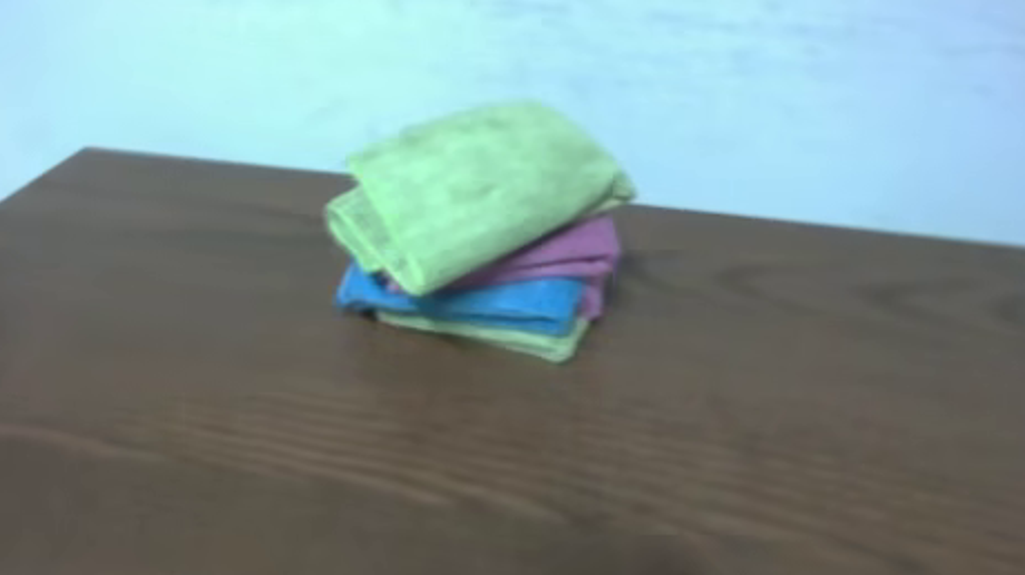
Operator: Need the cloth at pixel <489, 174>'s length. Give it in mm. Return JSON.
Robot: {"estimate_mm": 165}
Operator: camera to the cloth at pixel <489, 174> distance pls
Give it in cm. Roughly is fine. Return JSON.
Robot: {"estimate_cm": 43}
